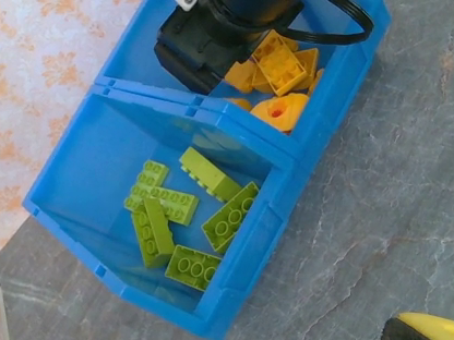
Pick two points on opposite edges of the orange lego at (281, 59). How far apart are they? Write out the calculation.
Actual size ≈ 3.1 cm
Edge pixels: (263, 72), (293, 52)
Size in the image = √((293 - 263)² + (72 - 52)²) = 36 px
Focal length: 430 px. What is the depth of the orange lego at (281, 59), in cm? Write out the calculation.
Depth = focal length · actual size / size in the image = 430 · 3.1 / 36 = 37.0 cm
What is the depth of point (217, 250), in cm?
37.2
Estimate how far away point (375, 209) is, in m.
0.33
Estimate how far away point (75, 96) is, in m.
0.61
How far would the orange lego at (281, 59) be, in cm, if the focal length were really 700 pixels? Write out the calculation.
Depth = focal length · actual size / size in the image = 700 · 3.1 / 36 = 60.3 cm
